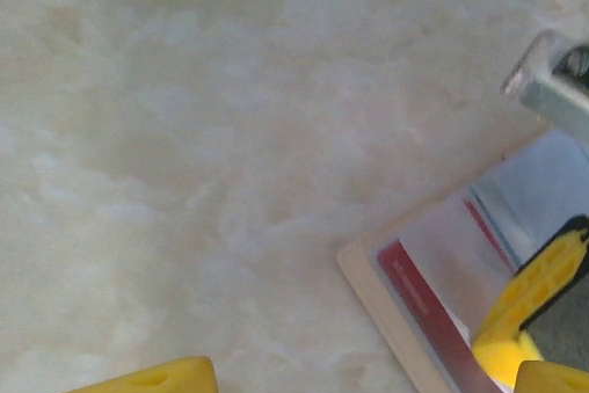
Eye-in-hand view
Sideways direction for the red card seen at 428,311 to reach alignment with the gripper, in image terms: left.
Decreasing the gripper's distance from the card holder seen at 445,239 requires a lateral move to the right.
For the red card seen at 428,311 versus the card holder seen at 445,239 in the camera frame, the vertical direction is down.
